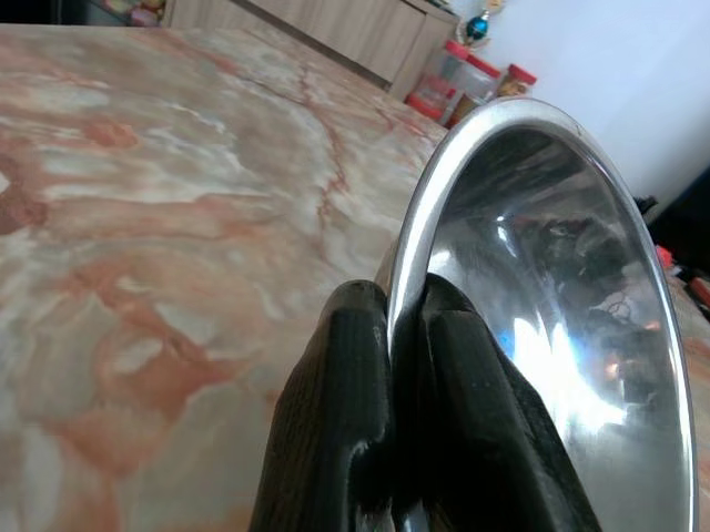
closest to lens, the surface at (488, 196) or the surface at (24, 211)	The surface at (488, 196).
